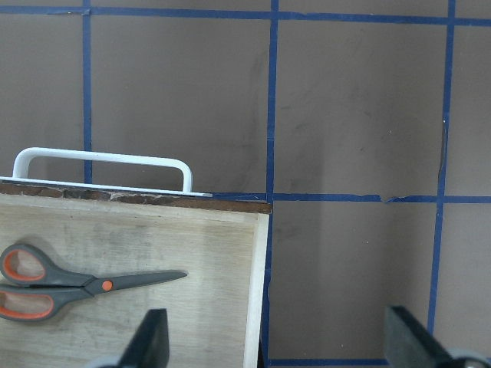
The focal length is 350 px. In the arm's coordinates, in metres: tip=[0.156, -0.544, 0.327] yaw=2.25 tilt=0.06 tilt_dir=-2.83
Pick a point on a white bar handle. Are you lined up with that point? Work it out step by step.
White bar handle: at (24, 157)
Spot straight below the gripper: (256, 239)
Error right in the image ≈ -0.218 m
Error up in the image ≈ 0.082 m
Image right, in the arm's axes = (cos(yaw), sin(yaw)) = (cos(2.25), sin(2.25)) = (-0.628, 0.778)
Image up, in the arm's axes = (-sin(yaw), cos(yaw)) = (-0.778, -0.628)
Move = error right * image right + error up * image up = -0.218 * (-0.628, 0.778) + 0.082 * (-0.778, -0.628) = (0.073, -0.221) m
New position = tip + move = (0.156, -0.544) + (0.073, -0.221) = (0.229, -0.765) m
Length of the move = sqrt(0.073^2 + (-0.221)^2) = 0.233 m
Lined up (within 0.02 m)? 0.233 >= 0.02, so no
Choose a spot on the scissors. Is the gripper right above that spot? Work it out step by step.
Scissors: at (47, 287)
Spot straight below the gripper: (256, 239)
Error right in the image ≈ -0.211 m
Error up in the image ≈ -0.050 m
Image right, in the arm's axes = (cos(yaw), sin(yaw)) = (cos(2.25), sin(2.25)) = (-0.628, 0.778)
Image up, in the arm's axes = (-sin(yaw), cos(yaw)) = (-0.778, -0.628)
Move = error right * image right + error up * image up = -0.211 * (-0.628, 0.778) + (-0.050) * (-0.778, -0.628) = (0.171, -0.133) m
New position = tip + move = (0.156, -0.544) + (0.171, -0.133) = (0.327, -0.677) m
Length of the move = sqrt(0.171^2 + (-0.133)^2) = 0.217 m
Lined up (within 0.02 m)? 0.217 >= 0.02, so no
